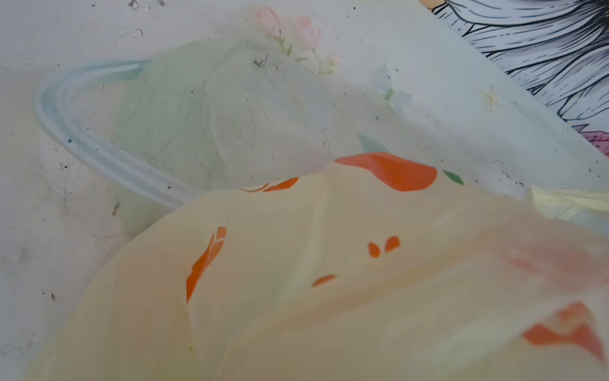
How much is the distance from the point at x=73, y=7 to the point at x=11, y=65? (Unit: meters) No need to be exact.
0.05 meters

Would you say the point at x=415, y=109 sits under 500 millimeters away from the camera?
Yes.

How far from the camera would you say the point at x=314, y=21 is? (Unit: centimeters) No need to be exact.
Roughly 29 centimeters from the viewpoint.

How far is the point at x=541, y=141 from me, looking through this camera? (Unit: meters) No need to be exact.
Roughly 0.44 meters.

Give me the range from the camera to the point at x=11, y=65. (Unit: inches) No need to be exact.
Roughly 6 inches from the viewpoint.

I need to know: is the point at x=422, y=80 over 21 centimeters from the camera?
Yes.

